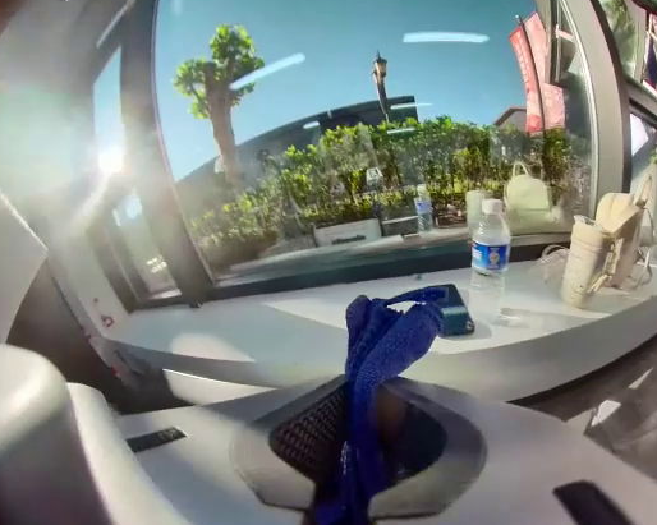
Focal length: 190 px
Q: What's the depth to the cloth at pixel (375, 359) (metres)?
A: Relative to the camera, the cloth at pixel (375, 359) sits at a depth of 0.092 m.
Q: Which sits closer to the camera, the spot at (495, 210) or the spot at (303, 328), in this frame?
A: Of the spot at (495, 210) and the spot at (303, 328), the one in front from the camera's view is the spot at (495, 210).
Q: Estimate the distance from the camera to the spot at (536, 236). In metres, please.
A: The depth of the spot at (536, 236) is 0.425 m.
